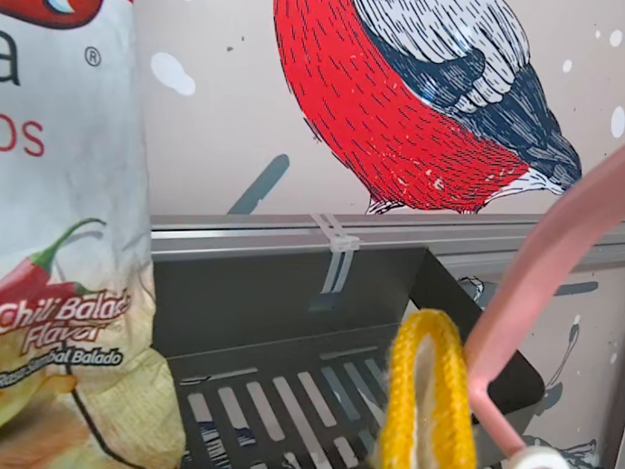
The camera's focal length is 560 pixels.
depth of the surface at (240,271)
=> 28.4 cm
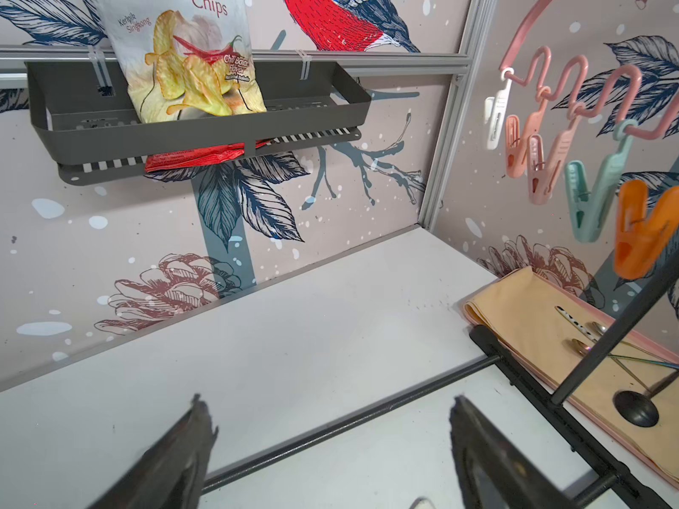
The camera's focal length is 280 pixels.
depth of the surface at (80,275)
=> 46.7 cm
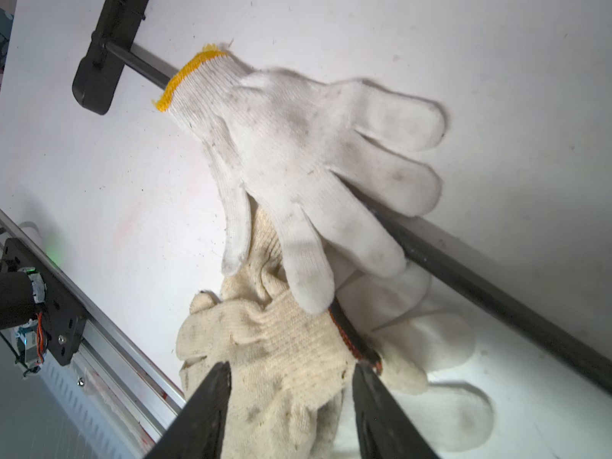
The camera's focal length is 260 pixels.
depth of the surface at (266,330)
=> 16.3 cm
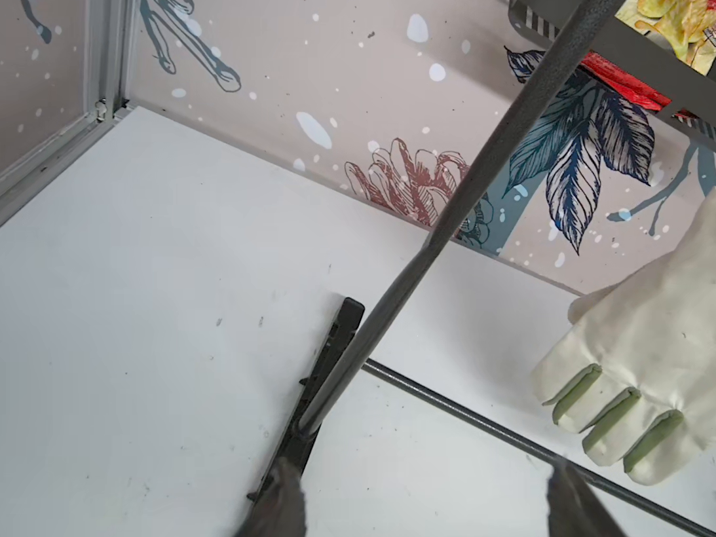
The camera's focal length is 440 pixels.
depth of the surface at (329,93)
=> 63.1 cm
